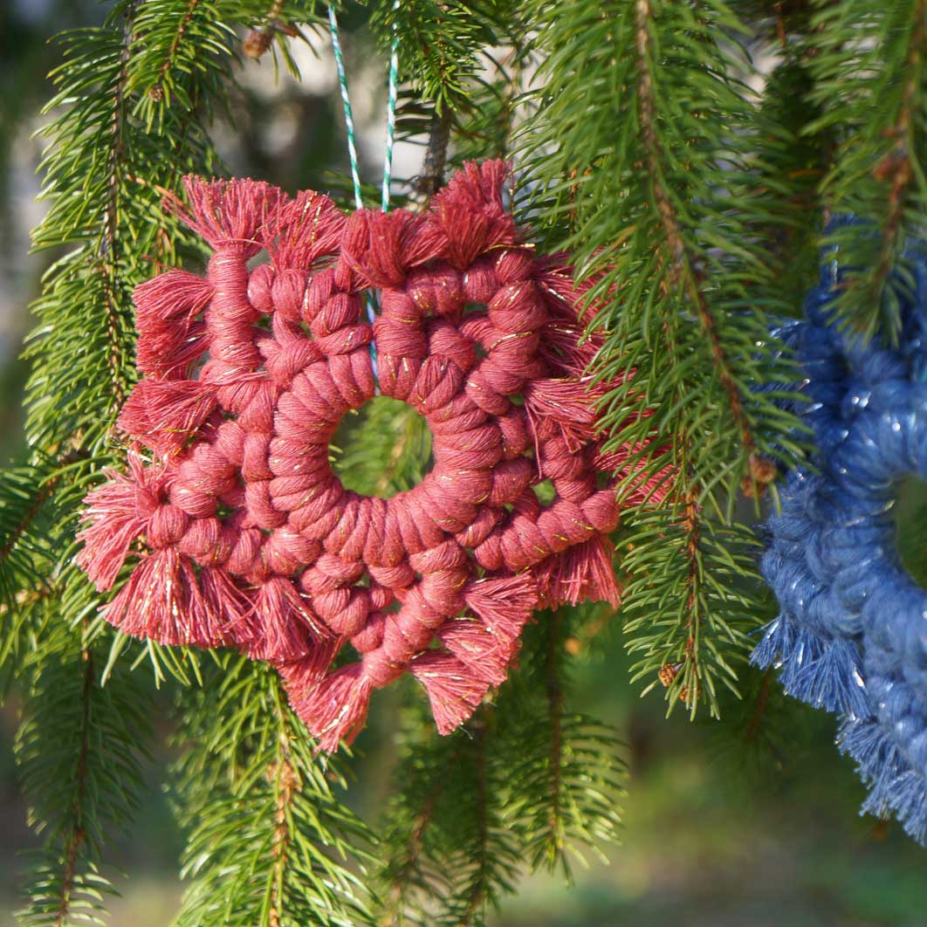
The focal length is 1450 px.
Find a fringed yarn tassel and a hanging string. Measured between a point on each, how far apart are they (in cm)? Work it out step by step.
Fringed yarn tassel: at (117, 520), depth ~ 24.6 cm
Hanging string: at (347, 109), depth ~ 25.7 cm
Difference in the image plane ~ 8.2 cm
Depth difference = 25.7 - 24.6 = 1.1 cm
Distance = sqrt(difference in the image plane**2 + depth difference**2) = sqrt(8.2**2 + 1.1**2) = 8.3 cm
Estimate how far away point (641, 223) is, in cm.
21.8
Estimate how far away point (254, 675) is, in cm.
27.4
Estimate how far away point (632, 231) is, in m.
0.218
